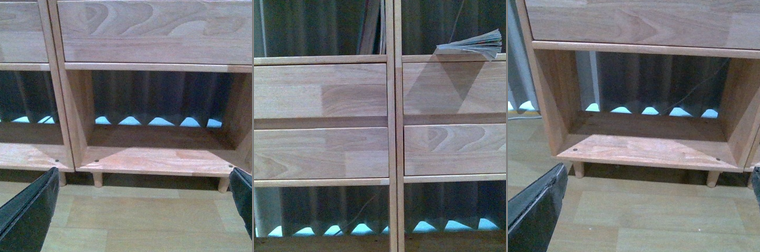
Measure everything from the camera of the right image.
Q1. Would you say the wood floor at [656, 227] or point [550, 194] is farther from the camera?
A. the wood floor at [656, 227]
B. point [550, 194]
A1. A.

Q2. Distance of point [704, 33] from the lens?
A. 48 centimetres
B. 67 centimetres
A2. A.

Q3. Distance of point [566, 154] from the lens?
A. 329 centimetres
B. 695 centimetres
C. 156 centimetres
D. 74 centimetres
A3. D.

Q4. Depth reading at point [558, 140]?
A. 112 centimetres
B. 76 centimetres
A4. B.

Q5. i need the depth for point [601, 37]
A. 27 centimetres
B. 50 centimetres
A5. B.

